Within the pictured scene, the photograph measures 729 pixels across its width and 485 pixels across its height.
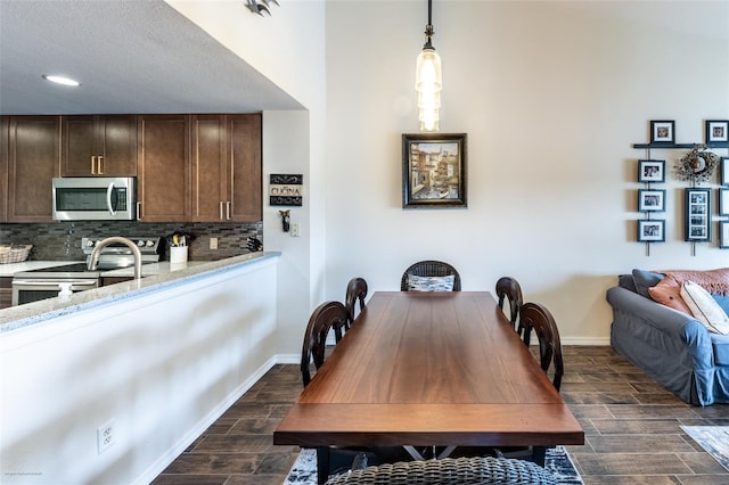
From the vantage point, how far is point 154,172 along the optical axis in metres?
3.66

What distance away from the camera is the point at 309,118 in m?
3.52

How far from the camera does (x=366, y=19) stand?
3.95m

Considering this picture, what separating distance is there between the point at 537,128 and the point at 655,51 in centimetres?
131

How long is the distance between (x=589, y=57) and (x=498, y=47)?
87cm

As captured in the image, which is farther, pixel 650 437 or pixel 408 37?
pixel 408 37

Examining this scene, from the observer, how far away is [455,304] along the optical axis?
2.56 metres

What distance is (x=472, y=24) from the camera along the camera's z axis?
3.90 m

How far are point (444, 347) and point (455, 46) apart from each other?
3.25 metres

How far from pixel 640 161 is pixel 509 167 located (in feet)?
3.98

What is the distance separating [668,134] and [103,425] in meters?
4.83

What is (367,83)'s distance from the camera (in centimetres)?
397

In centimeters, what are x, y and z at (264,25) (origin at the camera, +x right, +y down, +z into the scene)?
(-64, -138, 258)

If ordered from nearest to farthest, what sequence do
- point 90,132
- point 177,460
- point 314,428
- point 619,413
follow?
point 314,428, point 177,460, point 619,413, point 90,132

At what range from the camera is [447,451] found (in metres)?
1.36

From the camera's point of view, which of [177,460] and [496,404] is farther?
[177,460]

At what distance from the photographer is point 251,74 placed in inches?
101

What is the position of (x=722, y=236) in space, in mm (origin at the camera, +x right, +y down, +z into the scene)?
(3377, -59, 3812)

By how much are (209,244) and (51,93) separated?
66.1 inches

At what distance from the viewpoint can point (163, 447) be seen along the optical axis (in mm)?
2104

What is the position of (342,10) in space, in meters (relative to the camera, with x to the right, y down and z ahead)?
(-0.22, -2.27, 3.96)

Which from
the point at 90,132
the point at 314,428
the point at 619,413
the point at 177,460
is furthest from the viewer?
the point at 90,132

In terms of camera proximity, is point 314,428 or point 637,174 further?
point 637,174
